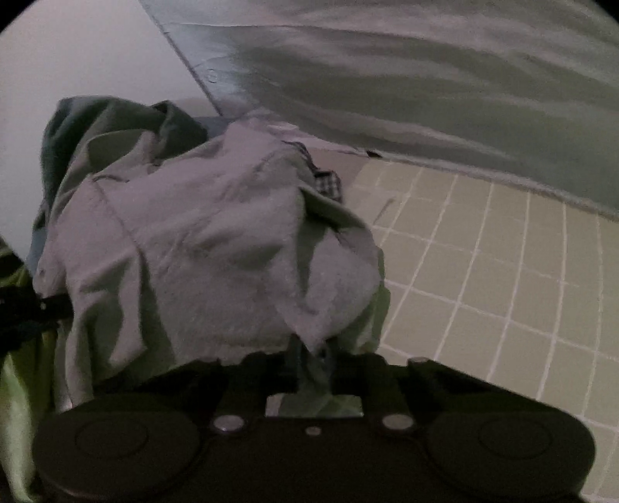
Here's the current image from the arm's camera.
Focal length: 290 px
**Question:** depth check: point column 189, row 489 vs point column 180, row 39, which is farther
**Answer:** Point column 180, row 39

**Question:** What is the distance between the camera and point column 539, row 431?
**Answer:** Around 1.7 inches

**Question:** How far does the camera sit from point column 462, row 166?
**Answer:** Around 9.7 inches

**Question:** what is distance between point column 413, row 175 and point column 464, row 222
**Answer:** Around 3.2 inches

